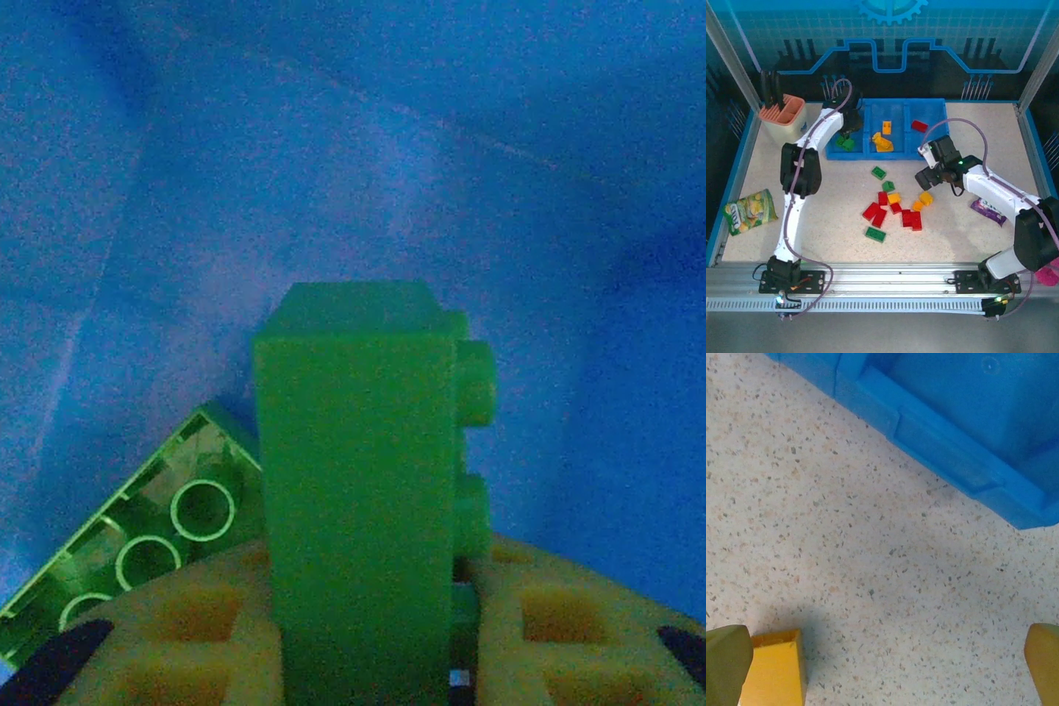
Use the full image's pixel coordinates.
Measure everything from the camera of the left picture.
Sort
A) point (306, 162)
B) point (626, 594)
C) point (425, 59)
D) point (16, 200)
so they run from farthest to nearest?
point (306, 162), point (425, 59), point (16, 200), point (626, 594)

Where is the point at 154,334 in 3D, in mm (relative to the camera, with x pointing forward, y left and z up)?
(142, 49, 5)

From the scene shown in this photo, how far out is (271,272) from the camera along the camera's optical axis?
0.477 feet

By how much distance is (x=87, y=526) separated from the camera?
12.2 centimetres

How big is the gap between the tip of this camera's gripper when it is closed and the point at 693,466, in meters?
0.063

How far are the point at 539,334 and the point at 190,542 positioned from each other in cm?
10.1

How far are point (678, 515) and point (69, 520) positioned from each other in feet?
0.444

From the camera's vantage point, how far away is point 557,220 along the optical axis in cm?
15.0

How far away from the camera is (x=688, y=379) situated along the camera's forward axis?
115 mm

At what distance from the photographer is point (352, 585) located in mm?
58

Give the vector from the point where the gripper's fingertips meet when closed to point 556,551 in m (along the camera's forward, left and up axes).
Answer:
(0.049, -0.047, -0.016)

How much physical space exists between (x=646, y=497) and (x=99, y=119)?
0.136m

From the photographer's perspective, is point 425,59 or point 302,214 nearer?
point 425,59

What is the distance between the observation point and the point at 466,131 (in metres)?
0.146

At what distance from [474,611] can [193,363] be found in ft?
0.323

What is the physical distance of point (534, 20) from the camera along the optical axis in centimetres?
10.3

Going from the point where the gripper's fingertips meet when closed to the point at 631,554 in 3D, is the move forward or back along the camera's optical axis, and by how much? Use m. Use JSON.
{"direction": "forward", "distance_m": 0.023}

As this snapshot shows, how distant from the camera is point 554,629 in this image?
70 mm

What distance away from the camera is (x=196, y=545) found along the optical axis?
0.133 meters

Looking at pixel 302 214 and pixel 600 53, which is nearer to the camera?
pixel 600 53

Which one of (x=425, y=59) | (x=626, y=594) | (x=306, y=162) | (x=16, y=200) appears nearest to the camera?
(x=626, y=594)

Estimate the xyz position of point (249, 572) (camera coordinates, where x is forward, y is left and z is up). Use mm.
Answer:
(75, 13, -29)

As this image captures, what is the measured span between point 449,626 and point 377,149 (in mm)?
119

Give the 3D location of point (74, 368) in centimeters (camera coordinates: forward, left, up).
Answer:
(13.9, 6.7, -0.4)

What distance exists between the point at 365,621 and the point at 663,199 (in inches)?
4.93

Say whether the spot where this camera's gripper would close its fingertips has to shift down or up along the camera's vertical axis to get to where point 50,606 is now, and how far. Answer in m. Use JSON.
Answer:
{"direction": "down", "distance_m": 0.023}

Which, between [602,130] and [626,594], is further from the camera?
[602,130]
